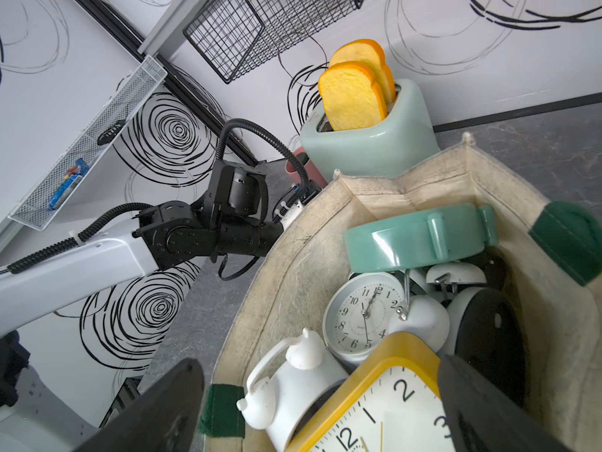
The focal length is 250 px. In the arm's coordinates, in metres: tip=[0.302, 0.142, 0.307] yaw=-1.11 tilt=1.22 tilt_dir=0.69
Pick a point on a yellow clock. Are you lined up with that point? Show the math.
Yellow clock: pixel (383, 413)
Where the gripper would land if lowered vertically: (398, 400)
Error right in the image ≈ -0.012 m
Error up in the image ≈ -0.005 m
Image right, in the arm's axes = (cos(yaw), sin(yaw)) = (cos(-1.11), sin(-1.11)) = (0.445, -0.896)
Image up, in the arm's axes = (-sin(yaw), cos(yaw)) = (0.896, 0.445)
Move = error right × image right + error up × image up = -0.012 × (0.445, -0.896) + (-0.005) × (0.896, 0.445) = (-0.010, 0.009) m
Target = tip + move = (0.302, 0.142) + (-0.010, 0.009) = (0.292, 0.151) m
Length of the move = √((-0.010)² + 0.009²) = 0.013 m
Lined up (within 0.02 m)? 0.013 < 0.02, so yes
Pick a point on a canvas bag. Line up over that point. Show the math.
Canvas bag: pixel (584, 321)
Where the gripper would land if lowered vertically: (398, 400)
Error right in the image ≈ 0.108 m
Error up in the image ≈ 0.033 m
Image right, in the arm's axes = (cos(yaw), sin(yaw)) = (cos(-1.11), sin(-1.11)) = (0.445, -0.896)
Image up, in the arm's axes = (-sin(yaw), cos(yaw)) = (0.896, 0.445)
Move = error right × image right + error up × image up = 0.108 × (0.445, -0.896) + 0.033 × (0.896, 0.445) = (0.078, -0.082) m
Target = tip + move = (0.302, 0.142) + (0.078, -0.082) = (0.380, 0.060) m
Length of the move = √(0.078² + (-0.082)²) = 0.113 m
Lined up before the move (within 0.02 m)? 0.113 ≥ 0.02, so no
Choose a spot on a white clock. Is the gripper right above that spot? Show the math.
White clock: pixel (361, 308)
Where the gripper would land if lowered vertically: (398, 400)
Error right in the image ≈ -0.054 m
Error up in the image ≈ 0.095 m
Image right, in the arm's axes = (cos(yaw), sin(yaw)) = (cos(-1.11), sin(-1.11)) = (0.445, -0.896)
Image up, in the arm's axes = (-sin(yaw), cos(yaw)) = (0.896, 0.445)
Move = error right × image right + error up × image up = -0.054 × (0.445, -0.896) + 0.095 × (0.896, 0.445) = (0.061, 0.091) m
Target = tip + move = (0.302, 0.142) + (0.061, 0.091) = (0.363, 0.233) m
Length of the move = √(0.061² + 0.091²) = 0.110 m
Lined up (within 0.02 m)? 0.110 ≥ 0.02, so no
